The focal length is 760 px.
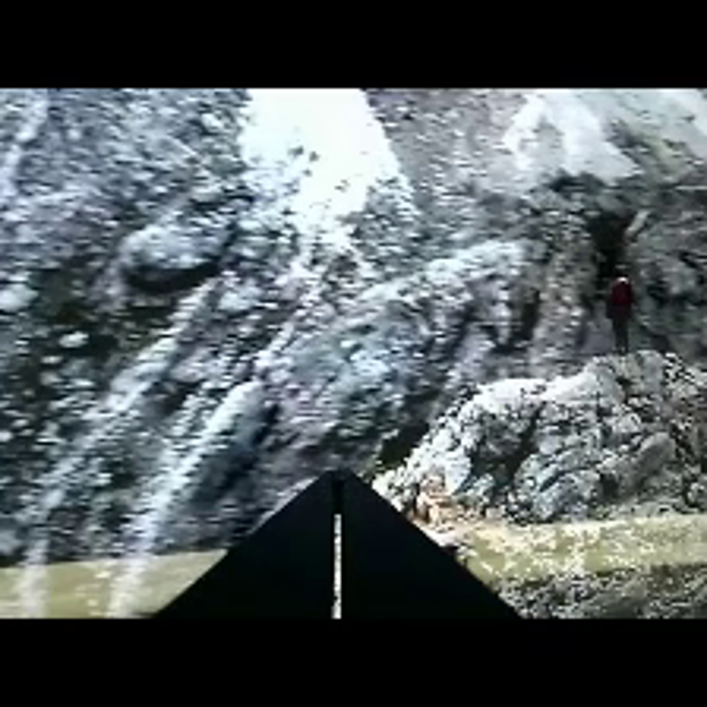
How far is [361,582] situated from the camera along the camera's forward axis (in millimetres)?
109

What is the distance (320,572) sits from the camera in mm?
113

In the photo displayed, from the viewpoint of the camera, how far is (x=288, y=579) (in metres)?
0.11

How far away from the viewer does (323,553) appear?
12.0cm

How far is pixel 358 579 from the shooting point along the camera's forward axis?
11.0 centimetres

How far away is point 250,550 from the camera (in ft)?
0.40

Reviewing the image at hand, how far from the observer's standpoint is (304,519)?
132 millimetres

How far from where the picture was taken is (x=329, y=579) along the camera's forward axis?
11.2 centimetres

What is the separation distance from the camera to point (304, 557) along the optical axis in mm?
118
